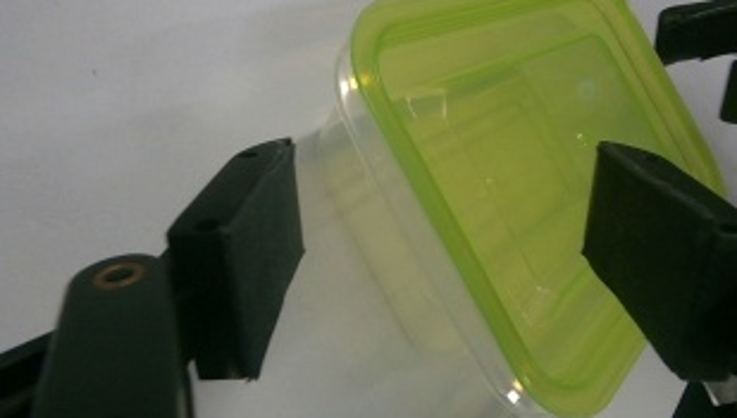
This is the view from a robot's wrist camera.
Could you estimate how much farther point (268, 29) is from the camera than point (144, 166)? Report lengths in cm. roughly 3.3 centimetres
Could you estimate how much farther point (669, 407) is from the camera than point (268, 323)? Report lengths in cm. roughly 12.3 centimetres
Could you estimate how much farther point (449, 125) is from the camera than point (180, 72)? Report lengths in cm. roughly 4.1 centimetres
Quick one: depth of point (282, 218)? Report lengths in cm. roughly 10.2 centimetres
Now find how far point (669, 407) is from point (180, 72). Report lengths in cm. roughly 23.0 centimetres
